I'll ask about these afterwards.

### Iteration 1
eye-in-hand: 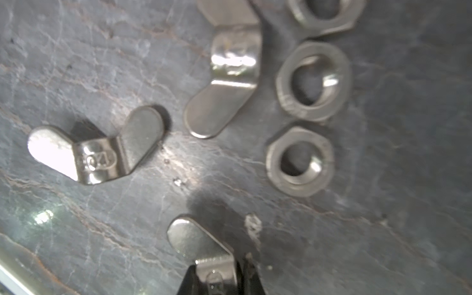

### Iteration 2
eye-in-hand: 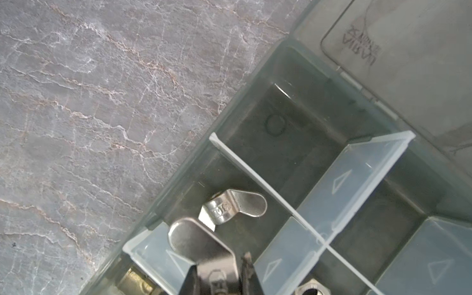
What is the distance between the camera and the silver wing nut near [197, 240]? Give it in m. 0.093
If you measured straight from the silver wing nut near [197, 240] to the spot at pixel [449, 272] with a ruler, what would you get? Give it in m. 0.139
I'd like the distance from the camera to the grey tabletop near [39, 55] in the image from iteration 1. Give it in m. 0.092
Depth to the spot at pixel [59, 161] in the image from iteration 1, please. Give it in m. 0.083

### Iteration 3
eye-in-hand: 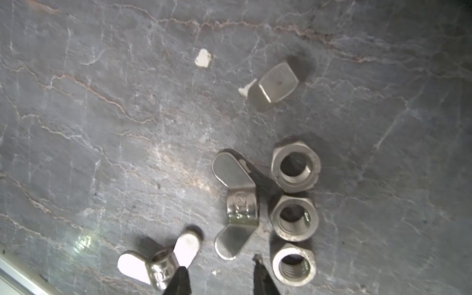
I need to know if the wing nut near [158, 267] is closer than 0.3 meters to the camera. Yes
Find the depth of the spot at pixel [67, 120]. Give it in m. 0.134
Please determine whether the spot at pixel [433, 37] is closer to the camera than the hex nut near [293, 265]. Yes
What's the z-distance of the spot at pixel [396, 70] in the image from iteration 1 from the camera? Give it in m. 0.086
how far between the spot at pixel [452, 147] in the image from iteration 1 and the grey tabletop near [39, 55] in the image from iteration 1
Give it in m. 0.176
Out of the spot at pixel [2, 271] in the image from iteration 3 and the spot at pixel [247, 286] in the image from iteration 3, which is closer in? spot at pixel [247, 286] in the image from iteration 3
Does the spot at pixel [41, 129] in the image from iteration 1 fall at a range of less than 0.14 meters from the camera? Yes
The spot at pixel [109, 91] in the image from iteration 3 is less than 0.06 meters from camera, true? No
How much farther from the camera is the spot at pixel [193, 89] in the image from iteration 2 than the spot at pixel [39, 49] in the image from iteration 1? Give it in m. 0.072
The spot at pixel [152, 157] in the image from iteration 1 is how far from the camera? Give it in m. 0.097
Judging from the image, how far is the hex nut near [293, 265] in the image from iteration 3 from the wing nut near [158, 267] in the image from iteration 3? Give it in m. 0.083
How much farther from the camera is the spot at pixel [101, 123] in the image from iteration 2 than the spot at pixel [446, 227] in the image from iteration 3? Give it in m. 0.038
